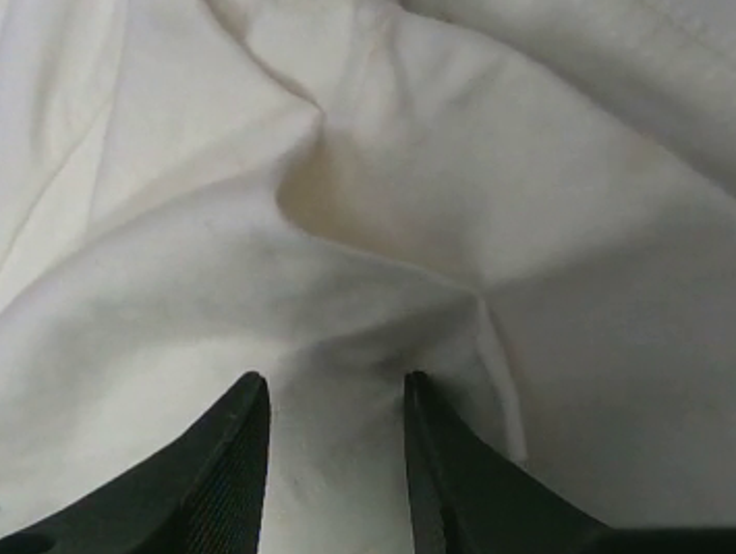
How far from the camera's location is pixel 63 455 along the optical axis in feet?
0.697

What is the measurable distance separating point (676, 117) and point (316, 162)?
0.206 ft

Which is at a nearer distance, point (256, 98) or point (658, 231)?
point (658, 231)

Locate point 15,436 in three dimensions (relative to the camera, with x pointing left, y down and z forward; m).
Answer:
(0.094, 0.042, 0.214)

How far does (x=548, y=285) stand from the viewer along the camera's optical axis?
136 millimetres

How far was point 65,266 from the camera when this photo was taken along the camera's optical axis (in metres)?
0.184

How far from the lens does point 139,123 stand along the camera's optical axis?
17.1 centimetres

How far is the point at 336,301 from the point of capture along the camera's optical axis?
155 millimetres

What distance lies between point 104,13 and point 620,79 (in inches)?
4.69

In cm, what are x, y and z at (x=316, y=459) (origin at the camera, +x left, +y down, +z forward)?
(1.1, 3.8, 16.8)

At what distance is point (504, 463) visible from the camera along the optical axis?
0.100 meters

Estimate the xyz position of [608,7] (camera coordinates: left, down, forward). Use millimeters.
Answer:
(-36, -41, 123)

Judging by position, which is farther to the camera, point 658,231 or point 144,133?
point 144,133

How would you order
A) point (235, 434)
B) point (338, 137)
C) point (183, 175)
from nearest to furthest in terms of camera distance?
point (235, 434) → point (338, 137) → point (183, 175)

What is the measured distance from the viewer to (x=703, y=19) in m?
0.117

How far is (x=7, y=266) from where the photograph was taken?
0.735 feet

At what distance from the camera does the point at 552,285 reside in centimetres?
13.6

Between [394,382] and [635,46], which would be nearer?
[635,46]

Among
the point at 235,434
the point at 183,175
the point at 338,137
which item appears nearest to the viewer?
the point at 235,434

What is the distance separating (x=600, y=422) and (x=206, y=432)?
0.067 m

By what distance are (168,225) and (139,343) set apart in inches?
1.34

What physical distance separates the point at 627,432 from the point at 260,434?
2.42 inches
